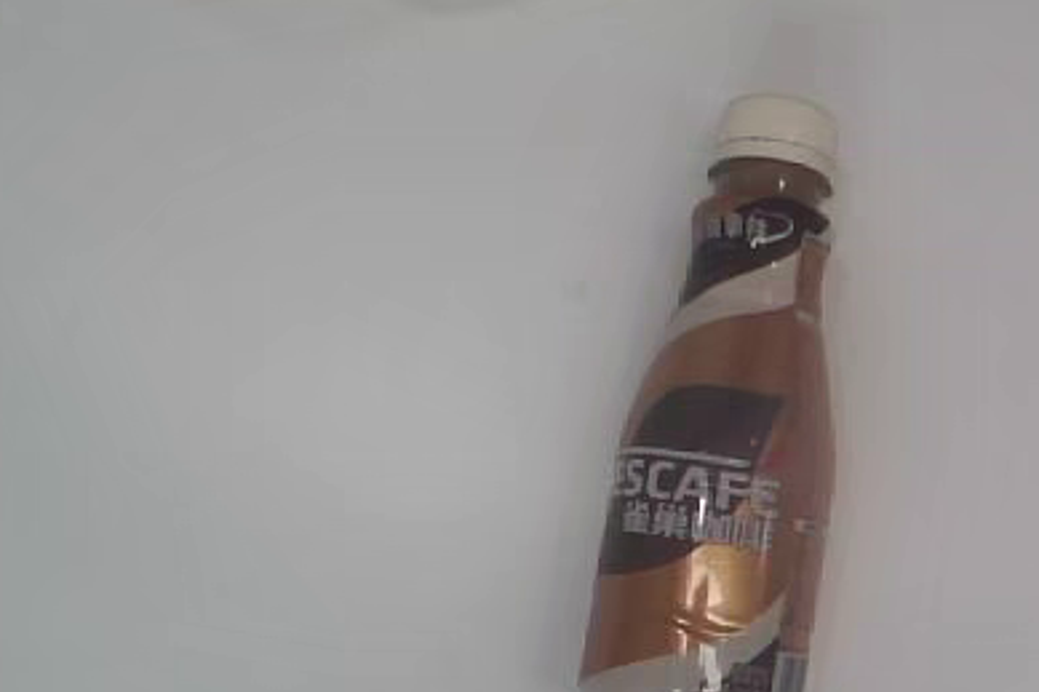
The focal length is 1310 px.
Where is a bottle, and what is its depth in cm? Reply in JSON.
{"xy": [725, 460], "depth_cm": 31.2}
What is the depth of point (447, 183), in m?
0.369
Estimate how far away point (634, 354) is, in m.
0.369
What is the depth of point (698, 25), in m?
0.372
